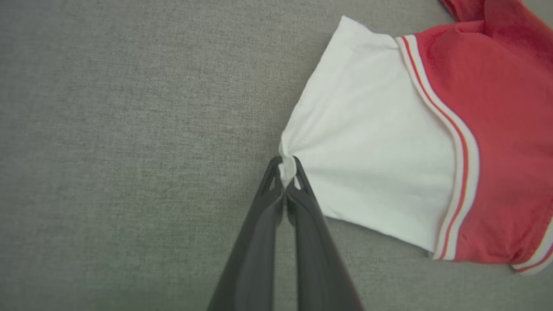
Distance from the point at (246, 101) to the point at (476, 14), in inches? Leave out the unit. 9.0
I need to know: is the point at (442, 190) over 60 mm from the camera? Yes.
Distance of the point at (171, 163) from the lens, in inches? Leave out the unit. 4.4
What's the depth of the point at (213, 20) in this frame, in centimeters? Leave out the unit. 13.8
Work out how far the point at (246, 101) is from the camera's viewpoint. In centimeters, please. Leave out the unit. 12.7
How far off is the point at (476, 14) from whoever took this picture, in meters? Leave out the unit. 0.181
